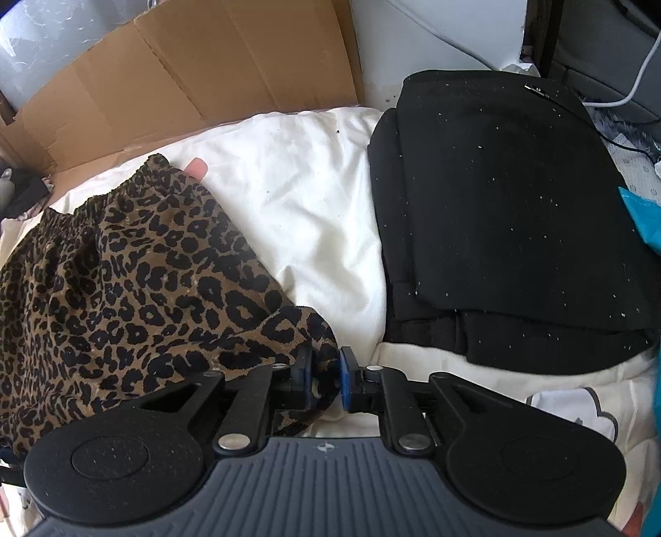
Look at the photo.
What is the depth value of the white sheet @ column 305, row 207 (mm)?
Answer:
260 millimetres
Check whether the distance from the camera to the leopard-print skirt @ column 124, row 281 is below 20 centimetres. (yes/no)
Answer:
No
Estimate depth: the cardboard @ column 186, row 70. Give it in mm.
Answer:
293 millimetres
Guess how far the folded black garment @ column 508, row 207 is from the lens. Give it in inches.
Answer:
7.2 inches
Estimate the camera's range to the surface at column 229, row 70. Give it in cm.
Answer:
29.4 centimetres
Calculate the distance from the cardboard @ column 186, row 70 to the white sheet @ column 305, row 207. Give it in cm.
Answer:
26.1 centimetres
